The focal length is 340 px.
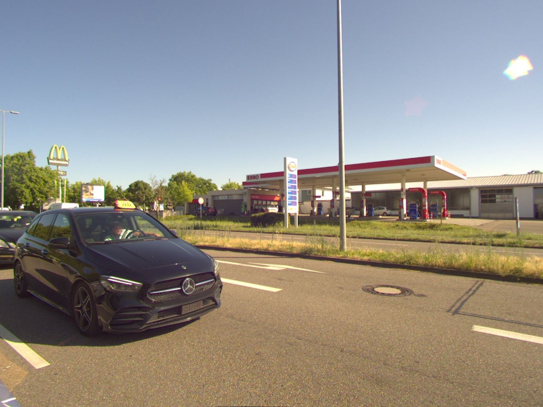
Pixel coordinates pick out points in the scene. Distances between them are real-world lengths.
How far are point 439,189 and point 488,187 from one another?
613 centimetres

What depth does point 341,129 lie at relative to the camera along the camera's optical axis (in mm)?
10030

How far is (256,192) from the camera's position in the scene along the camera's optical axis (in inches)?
2211

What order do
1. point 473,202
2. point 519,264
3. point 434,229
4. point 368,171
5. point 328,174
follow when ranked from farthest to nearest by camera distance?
point 473,202 > point 328,174 > point 368,171 > point 434,229 > point 519,264

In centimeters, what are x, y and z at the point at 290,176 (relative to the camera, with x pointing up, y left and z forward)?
(245, -174, 3183)

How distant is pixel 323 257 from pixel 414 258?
2317mm

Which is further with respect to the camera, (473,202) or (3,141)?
(473,202)

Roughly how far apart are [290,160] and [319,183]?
705 inches

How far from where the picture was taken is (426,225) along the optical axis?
2877 cm

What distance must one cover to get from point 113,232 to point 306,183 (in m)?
44.2

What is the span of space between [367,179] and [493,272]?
122 ft

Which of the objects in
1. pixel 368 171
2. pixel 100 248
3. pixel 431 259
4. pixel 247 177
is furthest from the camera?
pixel 247 177

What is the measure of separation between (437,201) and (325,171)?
1522 centimetres

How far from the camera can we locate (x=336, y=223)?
3425 cm

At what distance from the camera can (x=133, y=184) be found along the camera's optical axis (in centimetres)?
7116

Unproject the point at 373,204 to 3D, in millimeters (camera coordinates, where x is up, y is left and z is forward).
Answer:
(-79, -13911, 47690)

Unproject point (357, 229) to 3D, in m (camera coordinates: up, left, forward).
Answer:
(-2.09, -7.11, 28.64)

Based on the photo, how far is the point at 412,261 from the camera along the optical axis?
27.5 ft

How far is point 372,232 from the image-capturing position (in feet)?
86.1

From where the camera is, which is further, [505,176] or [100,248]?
[505,176]

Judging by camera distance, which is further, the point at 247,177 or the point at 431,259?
the point at 247,177

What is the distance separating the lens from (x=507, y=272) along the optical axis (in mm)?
7263

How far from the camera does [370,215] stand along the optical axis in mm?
47810
